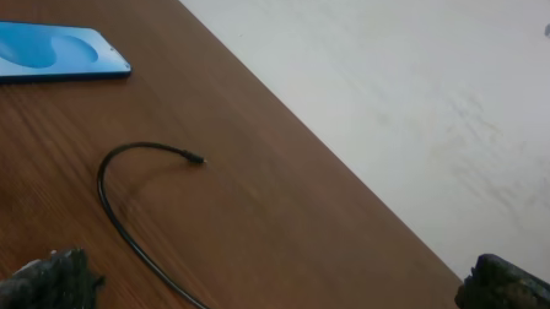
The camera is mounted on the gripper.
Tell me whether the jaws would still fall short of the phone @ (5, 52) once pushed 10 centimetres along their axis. Yes
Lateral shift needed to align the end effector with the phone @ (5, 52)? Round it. Left by 9 inches
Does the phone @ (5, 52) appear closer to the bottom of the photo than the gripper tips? No
